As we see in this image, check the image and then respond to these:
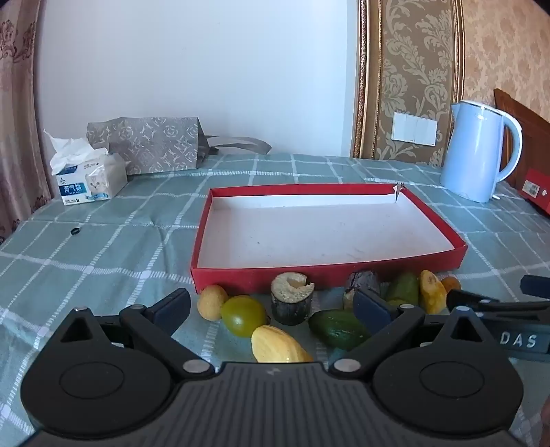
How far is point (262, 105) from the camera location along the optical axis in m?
0.756

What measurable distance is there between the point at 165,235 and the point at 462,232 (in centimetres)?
46.6

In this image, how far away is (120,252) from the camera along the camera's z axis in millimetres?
289

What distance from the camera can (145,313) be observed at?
0.307ft

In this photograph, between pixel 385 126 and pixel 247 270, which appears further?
pixel 385 126

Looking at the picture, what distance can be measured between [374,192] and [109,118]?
35.75 inches

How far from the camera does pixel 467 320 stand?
72mm

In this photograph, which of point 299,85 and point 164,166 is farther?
point 299,85

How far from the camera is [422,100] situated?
65.1cm

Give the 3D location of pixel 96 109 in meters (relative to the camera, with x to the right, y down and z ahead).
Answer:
(-0.657, -0.445, 0.719)

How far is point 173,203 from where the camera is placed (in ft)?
1.343

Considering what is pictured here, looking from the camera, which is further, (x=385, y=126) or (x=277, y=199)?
(x=385, y=126)

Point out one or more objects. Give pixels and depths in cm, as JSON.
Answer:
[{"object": "yellow-green round fruit", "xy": [243, 315], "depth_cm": 18.5}, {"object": "red box tray", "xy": [461, 256], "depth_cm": 25.4}, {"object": "small tan fruit", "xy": [213, 303], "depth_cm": 20.1}, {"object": "dark green avocado-like fruit", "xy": [339, 328], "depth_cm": 17.9}]

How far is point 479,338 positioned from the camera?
61mm

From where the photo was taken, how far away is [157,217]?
368 millimetres

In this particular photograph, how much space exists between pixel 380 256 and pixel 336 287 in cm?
8.3

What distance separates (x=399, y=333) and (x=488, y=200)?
2.137ft

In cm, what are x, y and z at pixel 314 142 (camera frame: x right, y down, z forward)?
(14.2, -28.9, 82.0)
